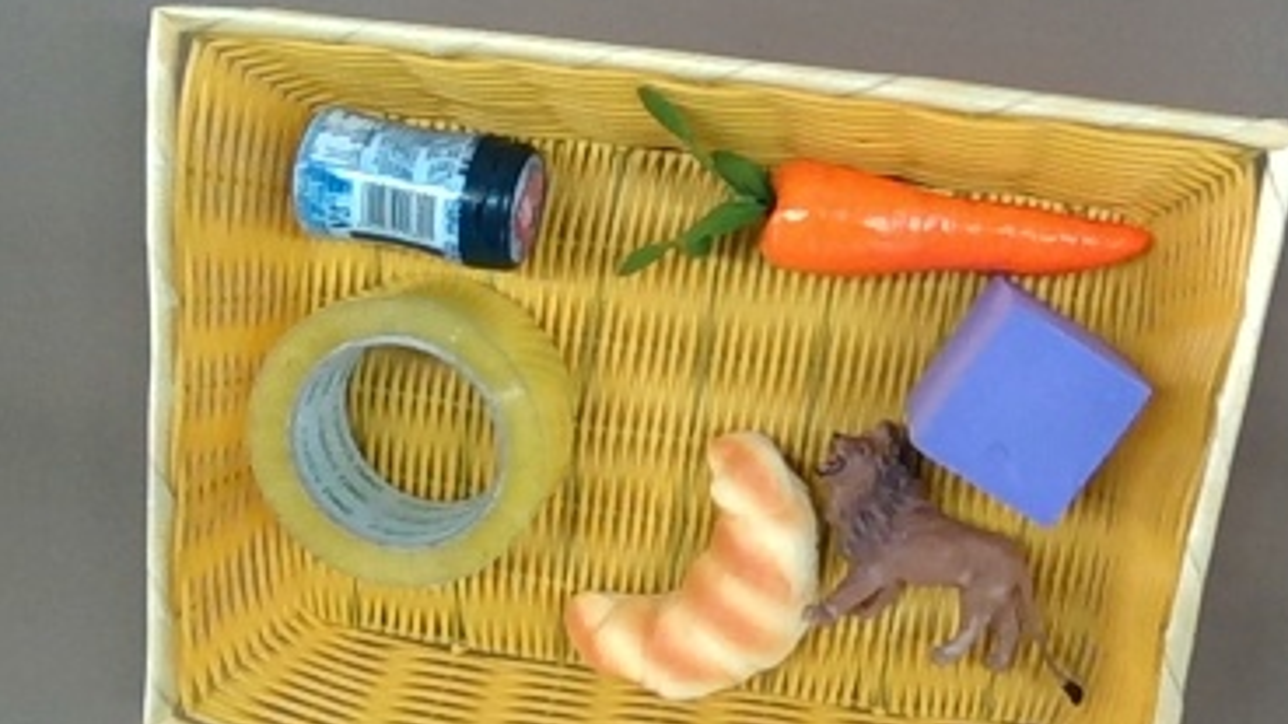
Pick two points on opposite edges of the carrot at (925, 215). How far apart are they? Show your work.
Real span: about 15.5 cm
Opposite edges: (732, 192), (1149, 243)
Span in the image = sqrt((1149 - 732)^2 + (243 - 192)^2) = 420 px
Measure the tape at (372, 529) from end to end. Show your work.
Real span: about 11.6 cm
Opposite edges: (254, 457), (570, 415)
Span in the image = sqrt((570 - 254)^2 + (457 - 415)^2) = 319 px
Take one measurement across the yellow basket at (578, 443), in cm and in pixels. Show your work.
Real span: about 38.2 cm
Opposite edges: (151, 398), (1216, 511)
Span in the image = sqrt((1216 - 151)^2 + (511 - 398)^2) = 1071 px
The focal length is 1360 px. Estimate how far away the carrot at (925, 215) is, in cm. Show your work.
Distance from the camera = focal length * real span / span in the image = 1360 * 15.5 / 420 = 50.2 cm
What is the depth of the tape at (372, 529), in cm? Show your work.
Distance from the camera = focal length * real span / span in the image = 1360 * 11.6 / 319 = 49.5 cm
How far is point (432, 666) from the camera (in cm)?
56.2
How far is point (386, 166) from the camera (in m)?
0.47
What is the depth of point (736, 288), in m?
0.53
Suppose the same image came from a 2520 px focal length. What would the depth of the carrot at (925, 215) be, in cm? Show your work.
Distance from the camera = focal length * real span / span in the image = 2520 * 15.5 / 420 = 93.0 cm
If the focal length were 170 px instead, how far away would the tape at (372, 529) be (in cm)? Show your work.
Distance from the camera = focal length * real span / span in the image = 170 * 11.6 / 319 = 6.2 cm
